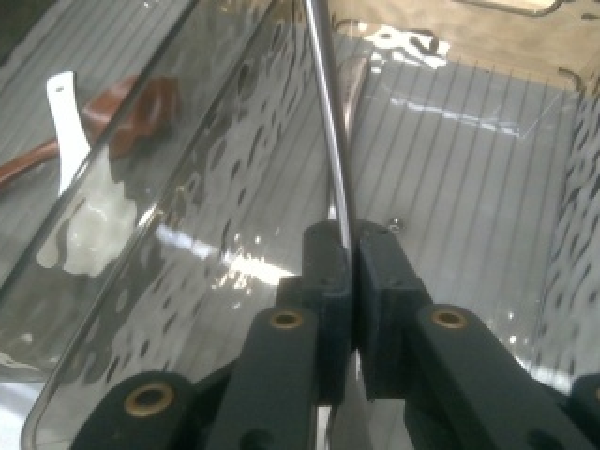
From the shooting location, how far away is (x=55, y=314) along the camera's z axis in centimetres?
15.1

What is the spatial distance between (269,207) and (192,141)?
7.4 cm

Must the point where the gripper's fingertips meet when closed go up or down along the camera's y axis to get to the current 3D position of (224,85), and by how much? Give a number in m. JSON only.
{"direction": "up", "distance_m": 0.059}

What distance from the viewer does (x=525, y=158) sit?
0.697 feet

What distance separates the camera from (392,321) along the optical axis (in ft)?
0.25

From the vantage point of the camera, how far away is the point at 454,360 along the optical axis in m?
0.06

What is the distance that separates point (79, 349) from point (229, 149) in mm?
93

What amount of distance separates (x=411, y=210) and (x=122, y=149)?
136 millimetres

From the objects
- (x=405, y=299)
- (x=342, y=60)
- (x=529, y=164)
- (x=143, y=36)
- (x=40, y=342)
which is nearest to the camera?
(x=405, y=299)

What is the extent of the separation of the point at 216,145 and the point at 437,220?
0.11 meters

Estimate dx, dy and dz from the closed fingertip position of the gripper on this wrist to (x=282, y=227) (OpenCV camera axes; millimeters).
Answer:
(-20, -5, 97)

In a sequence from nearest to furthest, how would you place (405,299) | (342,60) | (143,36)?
(405,299)
(342,60)
(143,36)

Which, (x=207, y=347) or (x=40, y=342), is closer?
(x=40, y=342)

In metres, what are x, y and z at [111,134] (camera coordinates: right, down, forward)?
(-0.068, -0.033, 0.148)

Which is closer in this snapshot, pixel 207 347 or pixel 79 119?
pixel 207 347

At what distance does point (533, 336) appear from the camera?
0.18 metres

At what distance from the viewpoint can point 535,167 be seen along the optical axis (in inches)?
8.26

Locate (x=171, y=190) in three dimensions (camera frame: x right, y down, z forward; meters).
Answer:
(-0.044, -0.012, 0.141)

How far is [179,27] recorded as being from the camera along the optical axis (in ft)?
0.54

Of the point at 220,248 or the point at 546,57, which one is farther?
the point at 546,57

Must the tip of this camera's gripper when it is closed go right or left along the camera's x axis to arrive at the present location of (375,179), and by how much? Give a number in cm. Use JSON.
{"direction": "right", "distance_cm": 2.9}

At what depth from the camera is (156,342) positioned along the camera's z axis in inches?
6.38

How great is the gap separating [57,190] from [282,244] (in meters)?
0.13

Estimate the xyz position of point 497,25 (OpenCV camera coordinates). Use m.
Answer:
(0.110, -0.111, 0.223)

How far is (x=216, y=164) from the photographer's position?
166 mm

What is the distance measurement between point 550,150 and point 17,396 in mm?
290

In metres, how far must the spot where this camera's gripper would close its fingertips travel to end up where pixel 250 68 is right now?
0.10
